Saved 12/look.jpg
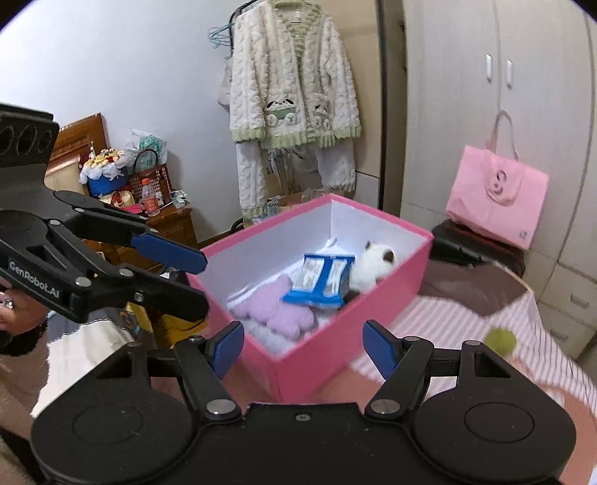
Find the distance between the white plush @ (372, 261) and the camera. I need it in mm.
Roughly 387 mm.
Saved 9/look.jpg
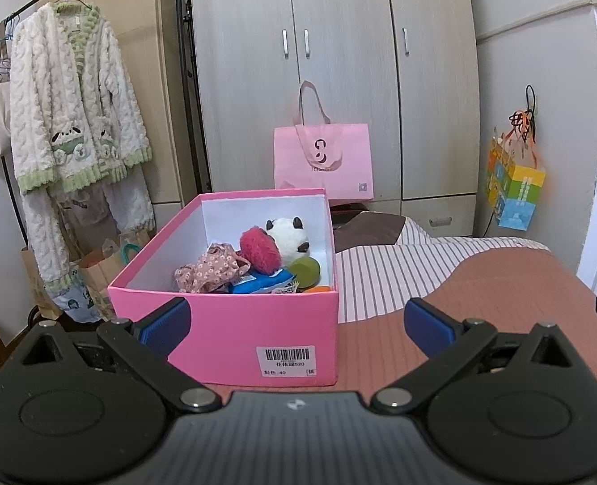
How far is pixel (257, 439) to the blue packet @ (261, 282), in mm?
Close to 334 mm.
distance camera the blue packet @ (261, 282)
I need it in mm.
I'd say 382 mm.
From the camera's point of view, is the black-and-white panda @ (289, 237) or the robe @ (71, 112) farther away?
Looks like the robe.
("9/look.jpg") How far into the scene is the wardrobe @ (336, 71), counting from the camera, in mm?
1004 mm from the camera.
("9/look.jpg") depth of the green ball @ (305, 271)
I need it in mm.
Maybe 417 mm.
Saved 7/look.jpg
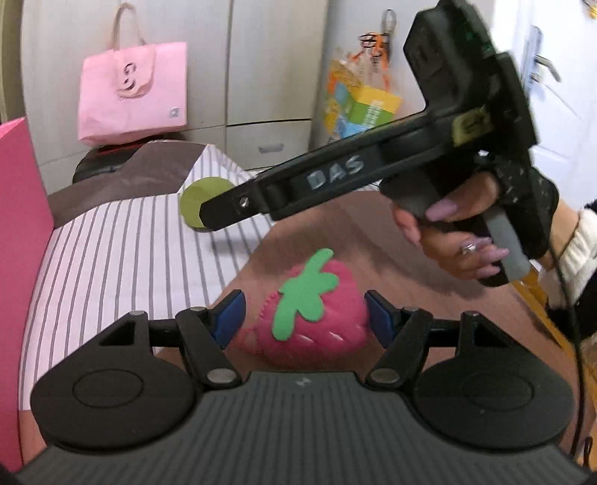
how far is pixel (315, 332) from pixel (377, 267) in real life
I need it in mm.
101 mm
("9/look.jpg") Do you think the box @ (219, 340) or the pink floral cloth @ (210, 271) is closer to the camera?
The box is the nearer one.
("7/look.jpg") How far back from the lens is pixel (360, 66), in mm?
Close to 617 mm.
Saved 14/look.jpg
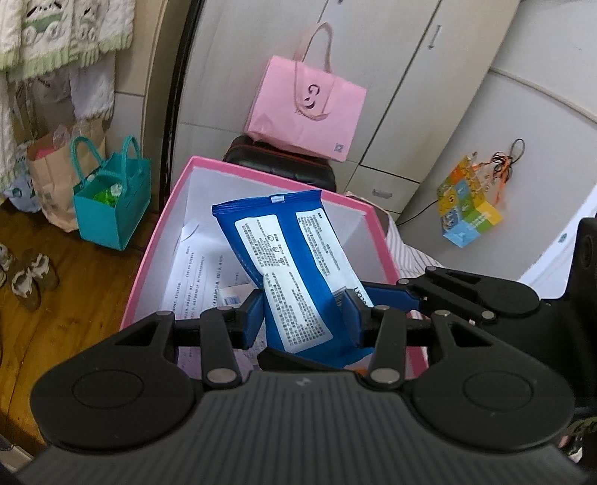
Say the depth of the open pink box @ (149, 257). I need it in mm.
163 mm, roughly.
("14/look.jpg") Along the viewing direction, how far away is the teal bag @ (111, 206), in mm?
Its depth is about 657 mm.
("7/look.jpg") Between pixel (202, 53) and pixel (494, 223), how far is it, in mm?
Somewhere around 859 mm.
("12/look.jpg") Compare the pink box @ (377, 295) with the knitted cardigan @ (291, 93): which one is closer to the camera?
Looks like the pink box.
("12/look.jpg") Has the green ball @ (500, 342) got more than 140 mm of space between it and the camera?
yes
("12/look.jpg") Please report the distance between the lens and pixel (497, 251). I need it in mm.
711 mm.
